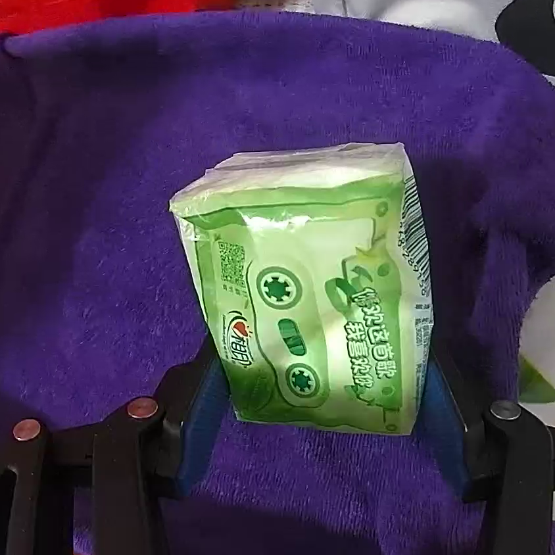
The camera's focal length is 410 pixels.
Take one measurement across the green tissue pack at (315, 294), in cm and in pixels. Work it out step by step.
Actual size ≈ 5.4 cm
Endpoints: (200, 304), (430, 285)
Size in pixels = √((430 − 200)² + (304 − 285)²) = 231 px
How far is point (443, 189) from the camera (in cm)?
13.3
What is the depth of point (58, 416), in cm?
12.9
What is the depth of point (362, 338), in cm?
8.8
